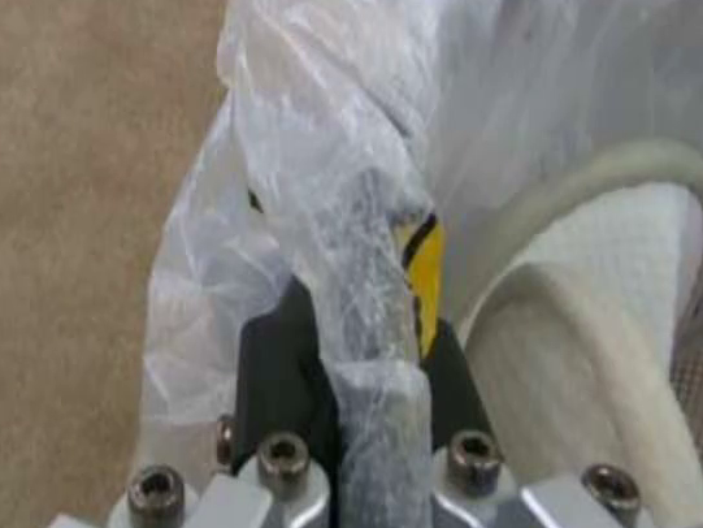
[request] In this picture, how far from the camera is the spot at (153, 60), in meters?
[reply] 0.638
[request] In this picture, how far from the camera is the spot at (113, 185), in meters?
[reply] 0.539
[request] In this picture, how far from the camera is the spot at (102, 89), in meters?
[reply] 0.599
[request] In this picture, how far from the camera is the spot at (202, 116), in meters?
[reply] 0.611
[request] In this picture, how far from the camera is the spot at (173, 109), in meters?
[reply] 0.607
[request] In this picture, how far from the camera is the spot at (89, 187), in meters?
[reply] 0.532
